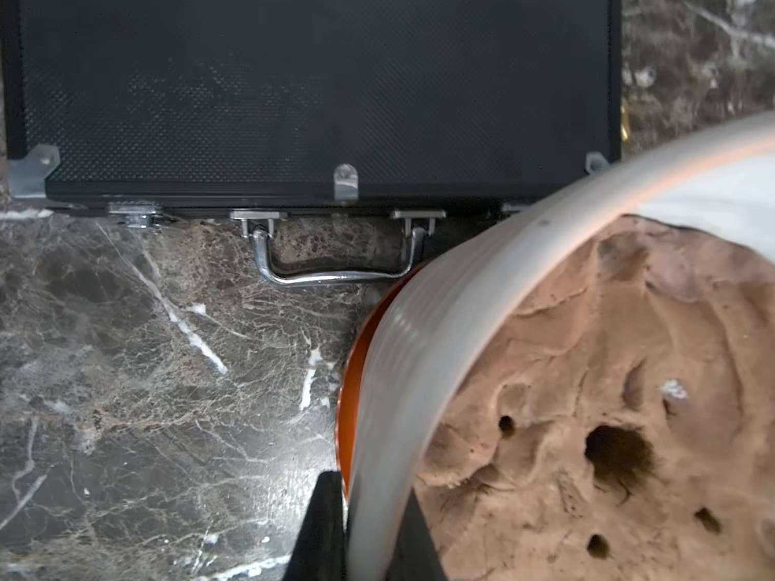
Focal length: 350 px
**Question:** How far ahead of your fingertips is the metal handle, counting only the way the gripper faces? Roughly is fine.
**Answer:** The gripper's remaining advance to be level with the metal handle is 139 mm.

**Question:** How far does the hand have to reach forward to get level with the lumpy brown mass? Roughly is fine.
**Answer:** Ignoring sideways offset, the lumpy brown mass is ahead of the fingertips along the tool axis by 16 mm.

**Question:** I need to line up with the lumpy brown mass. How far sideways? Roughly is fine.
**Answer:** The left/right displacement of the lumpy brown mass relative to the tool tip is 68 mm right.

